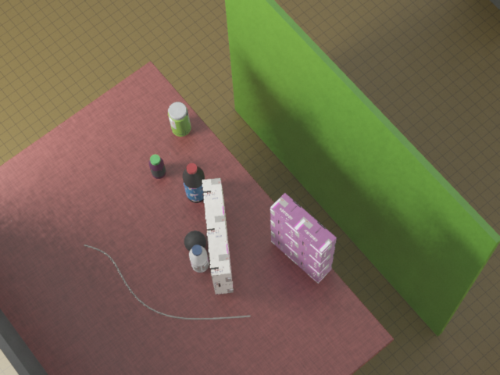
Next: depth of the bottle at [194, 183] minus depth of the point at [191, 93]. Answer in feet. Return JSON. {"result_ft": -3.8}
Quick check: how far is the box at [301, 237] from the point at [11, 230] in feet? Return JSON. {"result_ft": 3.0}
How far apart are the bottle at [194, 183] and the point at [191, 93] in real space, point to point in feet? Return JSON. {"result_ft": 4.0}
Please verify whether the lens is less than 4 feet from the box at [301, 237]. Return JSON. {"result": false}
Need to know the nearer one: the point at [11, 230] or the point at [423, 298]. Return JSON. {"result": "point at [11, 230]"}
